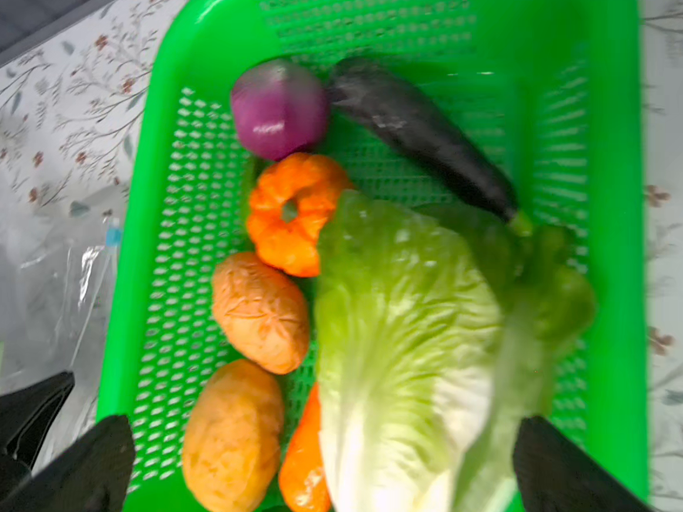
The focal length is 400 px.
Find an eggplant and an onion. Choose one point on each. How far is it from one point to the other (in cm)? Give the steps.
Eggplant: at (374, 96), depth ≈ 25.8 cm
Onion: at (280, 106), depth ≈ 26.2 cm
Offset in the image plane ≈ 6.1 cm
Depth offset = 26.2 - 25.8 = 0.4 cm
Straight-line distance = sqrt(offset in the image plane^2 + depth offset^2) = sqrt(6.1^2 + 0.4^2) = 6.1 cm
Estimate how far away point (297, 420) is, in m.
0.283
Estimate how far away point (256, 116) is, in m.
0.265
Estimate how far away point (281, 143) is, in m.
0.268
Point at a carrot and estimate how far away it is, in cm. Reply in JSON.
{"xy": [304, 485], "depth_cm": 23.6}
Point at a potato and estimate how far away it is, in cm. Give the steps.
Location: (233, 453)
Edge pixels: (190, 417), (280, 461)
Apparent size = sqrt((280 - 190)^2 + (461 - 417)^2) = 100 px
Real size ≈ 6.4 cm
Depth = focal length * real size / apparent size = 400 * 6.4 / 100 = 25.6 cm
